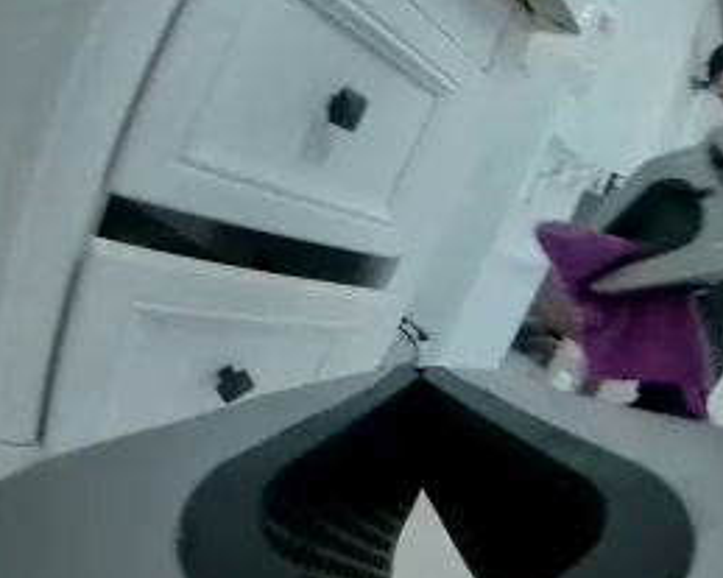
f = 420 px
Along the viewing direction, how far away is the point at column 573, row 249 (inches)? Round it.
The point at column 573, row 249 has a depth from the camera of 10 inches.
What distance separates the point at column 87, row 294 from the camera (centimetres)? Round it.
The point at column 87, row 294 appears at a camera distance of 27 centimetres.
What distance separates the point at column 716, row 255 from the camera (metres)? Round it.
The point at column 716, row 255 is at a depth of 0.20 metres.
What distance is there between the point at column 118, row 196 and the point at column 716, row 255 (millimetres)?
The Euclidean distance from the point at column 118, row 196 to the point at column 716, row 255 measures 373 millimetres.
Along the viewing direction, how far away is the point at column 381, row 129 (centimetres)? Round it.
The distance between the lens and the point at column 381, row 129 is 35 centimetres.
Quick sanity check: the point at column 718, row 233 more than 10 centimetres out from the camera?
Yes.
